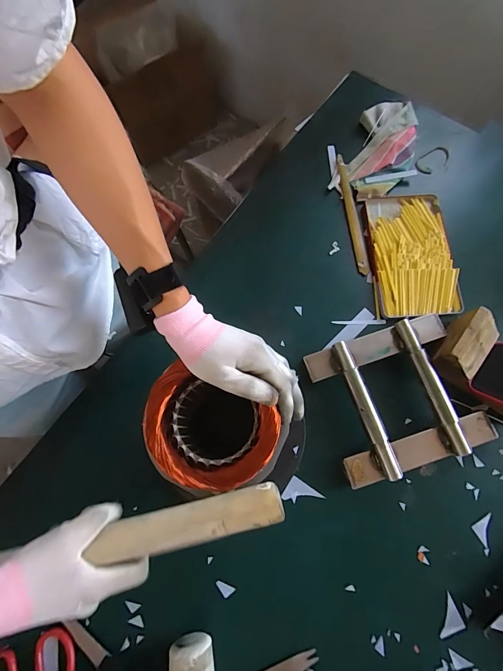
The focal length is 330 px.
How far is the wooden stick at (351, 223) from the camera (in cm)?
53.1
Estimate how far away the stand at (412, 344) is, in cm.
43.7
